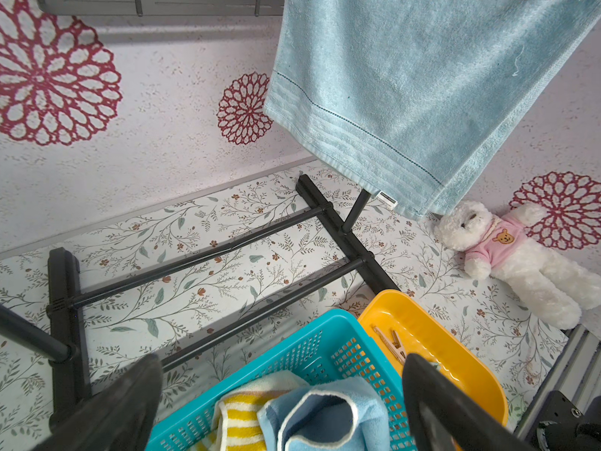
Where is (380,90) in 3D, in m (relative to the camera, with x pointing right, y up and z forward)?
(0.102, 0.165, 0.333)

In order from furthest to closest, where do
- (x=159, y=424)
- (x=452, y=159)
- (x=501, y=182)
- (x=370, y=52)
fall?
1. (x=501, y=182)
2. (x=452, y=159)
3. (x=370, y=52)
4. (x=159, y=424)

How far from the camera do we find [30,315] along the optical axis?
39.2cm

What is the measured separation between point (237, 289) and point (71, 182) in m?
0.400

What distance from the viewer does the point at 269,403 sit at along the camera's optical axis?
30.9cm

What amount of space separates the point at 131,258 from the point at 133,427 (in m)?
0.512

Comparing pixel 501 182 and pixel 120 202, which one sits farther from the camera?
pixel 501 182

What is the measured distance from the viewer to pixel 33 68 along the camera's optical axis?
13.75 inches

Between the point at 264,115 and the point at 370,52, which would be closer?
the point at 370,52

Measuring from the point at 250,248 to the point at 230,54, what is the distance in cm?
36.5

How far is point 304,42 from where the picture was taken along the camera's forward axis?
334 millimetres

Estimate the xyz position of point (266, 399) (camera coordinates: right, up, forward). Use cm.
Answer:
(-4.5, -21.1, 32.6)

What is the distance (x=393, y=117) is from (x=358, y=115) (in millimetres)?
46

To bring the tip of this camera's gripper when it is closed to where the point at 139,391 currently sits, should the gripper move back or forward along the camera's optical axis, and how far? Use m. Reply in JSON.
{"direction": "back", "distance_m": 0.027}

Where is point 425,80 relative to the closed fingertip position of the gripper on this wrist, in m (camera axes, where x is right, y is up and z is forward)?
(0.150, 0.208, 0.207)

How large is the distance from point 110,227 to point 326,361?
1.650 feet

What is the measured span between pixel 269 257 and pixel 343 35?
0.396 meters

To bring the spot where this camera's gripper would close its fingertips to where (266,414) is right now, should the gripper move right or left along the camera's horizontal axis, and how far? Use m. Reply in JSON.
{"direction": "left", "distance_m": 0.034}

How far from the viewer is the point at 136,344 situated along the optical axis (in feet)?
1.331

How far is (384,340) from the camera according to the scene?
488 millimetres

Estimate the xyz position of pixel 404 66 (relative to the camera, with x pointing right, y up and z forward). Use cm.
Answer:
(12.2, 17.6, 30.4)

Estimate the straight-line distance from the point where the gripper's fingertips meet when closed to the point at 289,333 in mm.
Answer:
401

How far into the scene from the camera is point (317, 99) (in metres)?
0.362

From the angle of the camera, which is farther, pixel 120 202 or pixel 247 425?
pixel 120 202

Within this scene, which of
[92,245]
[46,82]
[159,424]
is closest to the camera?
[159,424]

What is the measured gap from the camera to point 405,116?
1.115ft

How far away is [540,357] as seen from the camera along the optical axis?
1.833 feet
